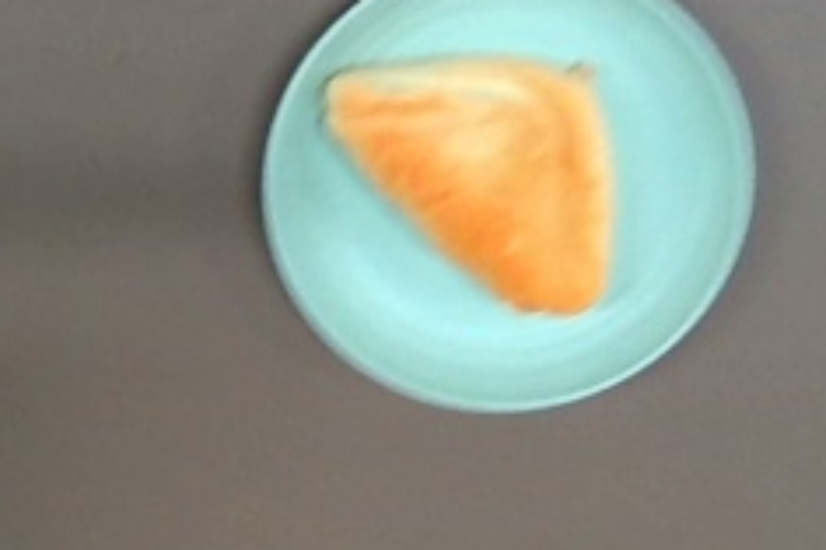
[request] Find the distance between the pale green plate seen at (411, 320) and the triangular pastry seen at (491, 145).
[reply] I get 95 millimetres.
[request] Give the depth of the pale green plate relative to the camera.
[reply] Looks like 595 millimetres.
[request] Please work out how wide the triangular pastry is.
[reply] About 97 millimetres across.
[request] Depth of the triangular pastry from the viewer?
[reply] Looks like 548 millimetres.
